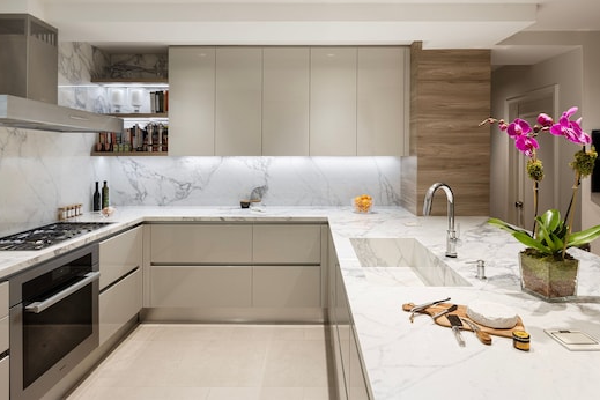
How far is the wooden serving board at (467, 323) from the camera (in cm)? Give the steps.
Endpoints: (401, 305), (524, 328)
Actual size ≈ 38.3 cm
Apparent size = √((524 - 401)² + (328 - 305)²) = 125 px
Focal length ≈ 420 px
Depth = focal length · actual size / apparent size = 420 · 38.3 / 125 = 128.7 cm
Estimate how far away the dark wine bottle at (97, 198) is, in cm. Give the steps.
Endpoints: (96, 181), (96, 211)
Actual size ≈ 27.9 cm
Apparent size = 211 - 181 = 30 px
Depth = focal length · actual size / apparent size = 420 · 27.9 / 30 = 390.6 cm
